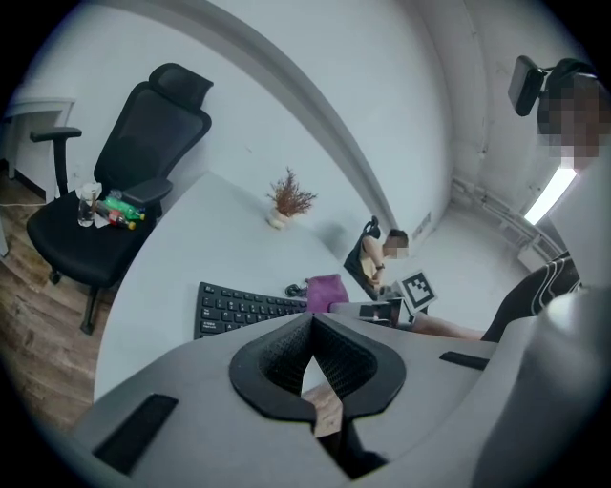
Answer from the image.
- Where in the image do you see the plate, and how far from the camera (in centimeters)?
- The camera can't see the plate from here.
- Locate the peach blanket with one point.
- I can't answer that: there isn't a peach blanket in the photo.
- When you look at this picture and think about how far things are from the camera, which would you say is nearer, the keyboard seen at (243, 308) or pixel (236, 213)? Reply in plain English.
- Of the two, the keyboard seen at (243, 308) and pixel (236, 213), the one nearest the camera is the keyboard seen at (243, 308).
